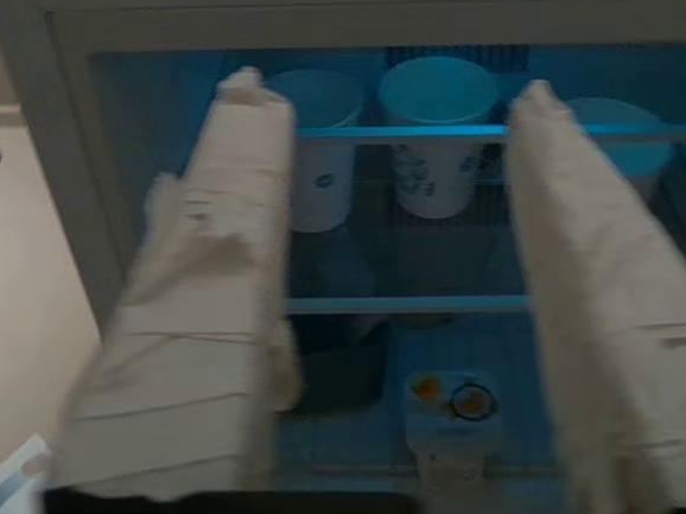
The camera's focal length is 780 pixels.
Question: Would you say the cup @ column 452, row 429 is wider than 10 cm? Reply YES or NO.
Answer: NO.

Question: Estimate the distance between the camera and the cup @ column 452, row 429. Give it in centimetres.
Answer: 50.1 cm.

